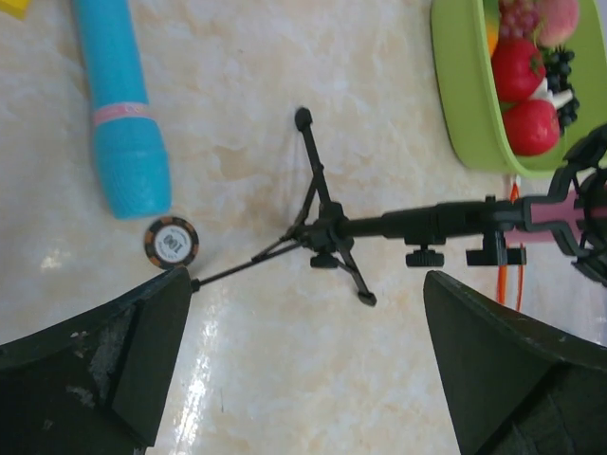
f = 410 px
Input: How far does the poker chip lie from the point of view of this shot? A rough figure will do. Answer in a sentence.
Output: The camera is separated from the poker chip by 12 inches.
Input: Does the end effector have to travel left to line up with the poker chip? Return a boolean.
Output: True
